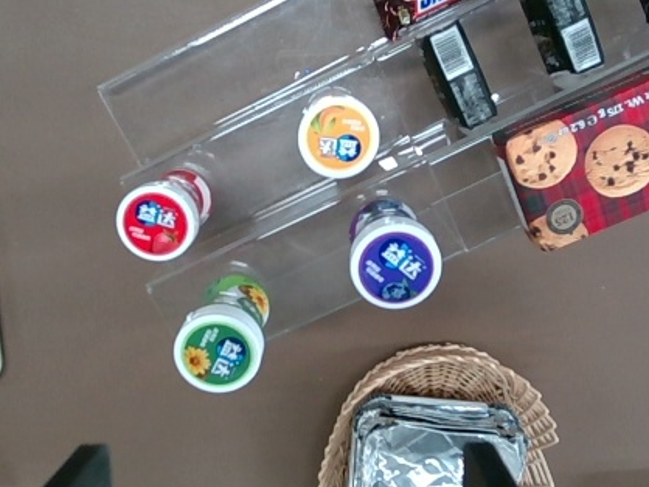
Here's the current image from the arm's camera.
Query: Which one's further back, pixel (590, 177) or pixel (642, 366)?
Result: pixel (642, 366)
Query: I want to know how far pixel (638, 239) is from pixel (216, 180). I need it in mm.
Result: 407 mm
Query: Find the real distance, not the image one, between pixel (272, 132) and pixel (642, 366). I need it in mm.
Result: 440 mm
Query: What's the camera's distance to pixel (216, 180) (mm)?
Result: 575 mm
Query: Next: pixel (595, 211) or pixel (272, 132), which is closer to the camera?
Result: pixel (595, 211)
